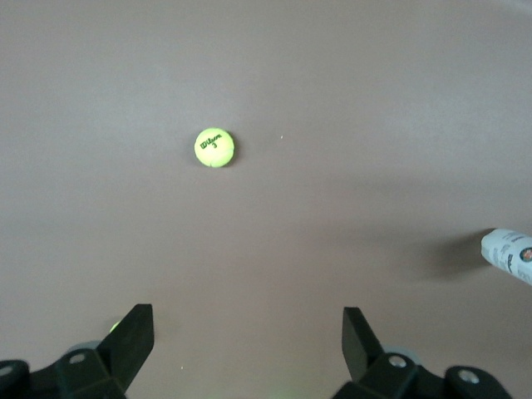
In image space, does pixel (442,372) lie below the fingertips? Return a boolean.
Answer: true
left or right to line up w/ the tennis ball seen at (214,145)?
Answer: left
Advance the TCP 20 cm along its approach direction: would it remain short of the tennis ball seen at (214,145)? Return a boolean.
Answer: true
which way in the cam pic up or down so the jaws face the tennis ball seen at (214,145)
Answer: up
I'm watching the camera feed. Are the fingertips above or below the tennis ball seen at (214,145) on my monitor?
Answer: below
